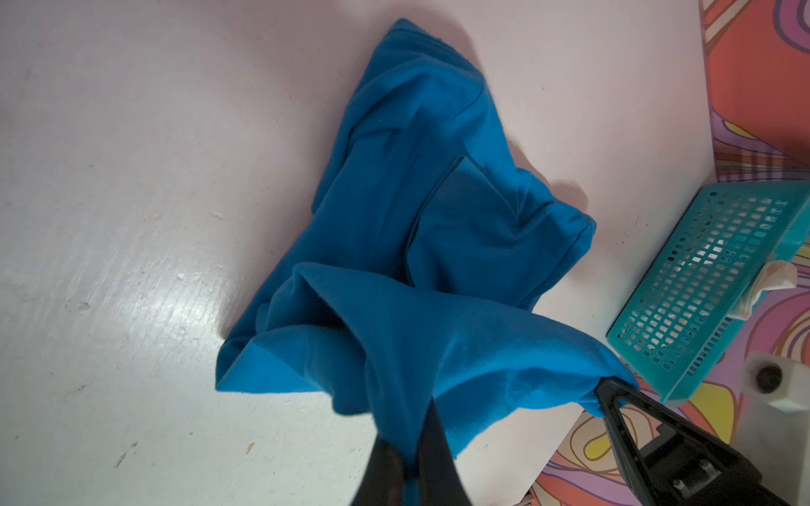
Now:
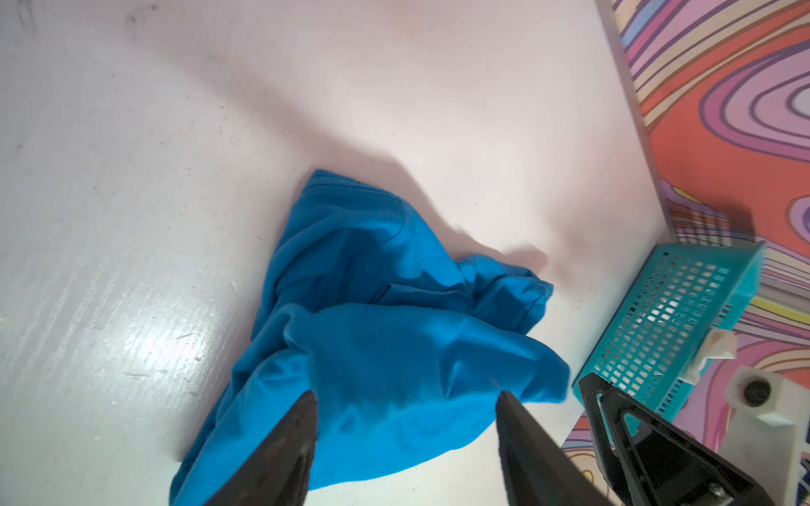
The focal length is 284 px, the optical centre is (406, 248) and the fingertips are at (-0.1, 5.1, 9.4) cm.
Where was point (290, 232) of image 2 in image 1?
[374, 72]
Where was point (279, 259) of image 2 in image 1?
[359, 102]
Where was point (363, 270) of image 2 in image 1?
[433, 143]
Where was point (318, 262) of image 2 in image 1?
[397, 113]
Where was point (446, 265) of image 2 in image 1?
[507, 165]
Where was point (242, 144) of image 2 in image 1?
out of view
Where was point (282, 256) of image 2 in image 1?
[362, 98]
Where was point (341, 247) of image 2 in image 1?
[420, 103]
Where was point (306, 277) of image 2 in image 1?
[384, 128]
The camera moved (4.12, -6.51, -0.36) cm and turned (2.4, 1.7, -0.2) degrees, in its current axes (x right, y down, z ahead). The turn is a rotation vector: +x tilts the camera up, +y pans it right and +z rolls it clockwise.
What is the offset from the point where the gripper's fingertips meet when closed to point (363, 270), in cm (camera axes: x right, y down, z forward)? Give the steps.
Same point in image 1: (433, 143)
Lens distortion: small
Without the rotation = (433, 143) rotated by (-2.4, -1.7, 0.2) degrees = (425, 157)
Shift in y = 157 − 270 = -113 px
Pixels from centre = 157 − 248 = -91 px
Depth = (focal length × move down − pixels from centre × move ahead) ÷ shift = (284 × (-6.51) − (-91) × (-0.36)) ÷ (-113) = (-1848.84 − 32.76) ÷ (-113) = -1881.6 ÷ (-113) = 16.7 cm
Right of the camera = (x − centre x) × depth ÷ focal length = (363 − 406) × 16.7 ÷ 284 = -2.5 cm
Down from the camera = (y − centre y) × depth ÷ focal length = (270 − 248) × 16.7 ÷ 284 = 1.3 cm
From the fingertips = (right, down, depth) − fingertips = (-2.5, 1.3, 16.7) − (-0.1, 5.1, 9.4) = (-2.4, -3.8, 7.3) cm
Between the fingers? no
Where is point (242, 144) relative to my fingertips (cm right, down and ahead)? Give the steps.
Same point in image 1: out of view, so can't triangulate
Depth ≈ 13.3 cm
Right of the camera ≈ -7.7 cm
Down from the camera ≈ -4.6 cm
From the fingertips = (right, down, depth) − fingertips = (-7.7, -4.6, 13.3) − (-0.1, 5.1, 9.4) = (-7.6, -9.7, 3.9) cm
Between the fingers? no
